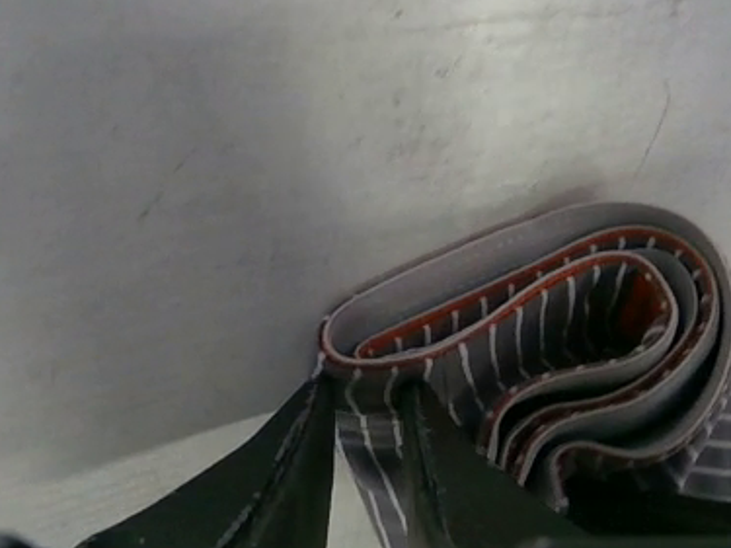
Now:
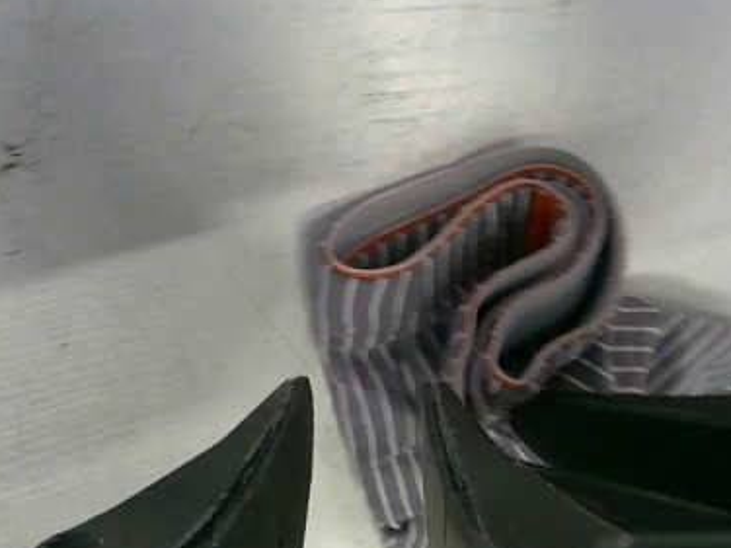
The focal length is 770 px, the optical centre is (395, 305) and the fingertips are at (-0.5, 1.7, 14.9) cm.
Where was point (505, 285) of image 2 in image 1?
[575, 385]
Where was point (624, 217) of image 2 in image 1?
out of view
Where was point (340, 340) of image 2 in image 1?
[357, 433]
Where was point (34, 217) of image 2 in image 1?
out of view
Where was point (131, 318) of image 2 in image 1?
[81, 452]
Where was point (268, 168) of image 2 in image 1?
[254, 253]
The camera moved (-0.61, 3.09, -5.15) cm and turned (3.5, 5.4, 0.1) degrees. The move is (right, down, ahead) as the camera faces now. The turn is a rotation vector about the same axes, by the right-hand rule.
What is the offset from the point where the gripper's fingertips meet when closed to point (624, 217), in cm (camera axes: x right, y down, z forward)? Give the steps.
In image 1: out of view, so can't triangulate
Estimated depth: about 26.2 cm
Right of the camera = (x - centre x) * depth / focal length = (624 - 395) * 26.2 / 770 = 7.8 cm
Down from the camera = (y - centre y) * depth / focal length = (217 - 305) * 26.2 / 770 = -3.0 cm
Offset = (right, down, depth) - fingertips = (7.8, -3.0, 26.2) - (-0.5, 1.7, 14.9) = (8.3, -4.7, 11.3) cm
Between the fingers? no
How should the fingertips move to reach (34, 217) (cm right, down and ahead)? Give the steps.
In image 1: out of view, so can't triangulate
Estimated depth: about 15.5 cm
Right of the camera = (x - centre x) * depth / focal length = (34 - 395) * 15.5 / 770 = -7.3 cm
Down from the camera = (y - centre y) * depth / focal length = (217 - 305) * 15.5 / 770 = -1.8 cm
Offset = (right, down, depth) - fingertips = (-7.3, -1.8, 15.5) - (-0.5, 1.7, 14.9) = (-6.8, -3.5, 0.6) cm
Between the fingers? no
